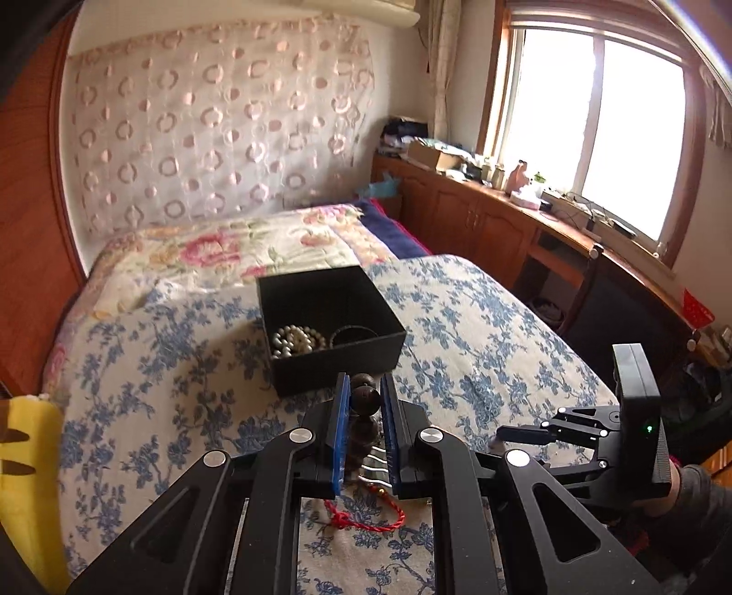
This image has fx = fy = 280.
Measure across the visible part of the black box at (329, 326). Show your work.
Physical span ≈ 14.5 cm
Opposite edges: (266, 337), (395, 315)
Span in pixels = √((395 − 266)² + (337 − 315)²) = 131 px
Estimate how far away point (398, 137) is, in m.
1.880
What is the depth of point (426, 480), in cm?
6.4
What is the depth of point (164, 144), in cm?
126.3
